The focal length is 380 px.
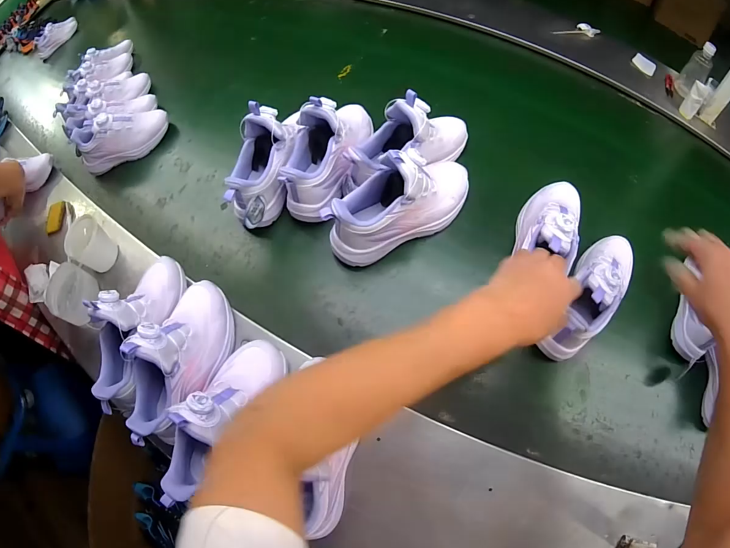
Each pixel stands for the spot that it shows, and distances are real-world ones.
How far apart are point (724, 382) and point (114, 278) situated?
31.46 inches

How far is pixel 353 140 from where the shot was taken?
0.540m

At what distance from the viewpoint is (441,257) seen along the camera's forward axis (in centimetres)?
55.2

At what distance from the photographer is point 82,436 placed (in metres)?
0.840

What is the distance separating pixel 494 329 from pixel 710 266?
222 mm

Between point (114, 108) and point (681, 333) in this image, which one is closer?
point (681, 333)

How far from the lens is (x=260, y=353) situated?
437mm

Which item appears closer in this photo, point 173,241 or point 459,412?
point 459,412

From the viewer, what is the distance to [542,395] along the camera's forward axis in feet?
1.479

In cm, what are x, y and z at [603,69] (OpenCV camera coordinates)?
(55.9, -48.4, 66.7)

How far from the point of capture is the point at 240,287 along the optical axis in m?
0.535

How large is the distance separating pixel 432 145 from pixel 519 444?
428mm

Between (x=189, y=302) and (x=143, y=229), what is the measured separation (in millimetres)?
241

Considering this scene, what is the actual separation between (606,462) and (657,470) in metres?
0.099

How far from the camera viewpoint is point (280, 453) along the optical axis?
0.200 meters

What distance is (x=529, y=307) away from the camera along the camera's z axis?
26.9cm

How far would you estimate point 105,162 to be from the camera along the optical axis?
609 millimetres

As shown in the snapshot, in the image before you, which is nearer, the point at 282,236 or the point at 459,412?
the point at 459,412

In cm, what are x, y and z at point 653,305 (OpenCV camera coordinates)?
(46.8, 6.0, 48.6)

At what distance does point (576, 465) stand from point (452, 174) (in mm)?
449

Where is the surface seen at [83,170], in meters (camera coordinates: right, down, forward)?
(-0.643, -0.214, 0.652)
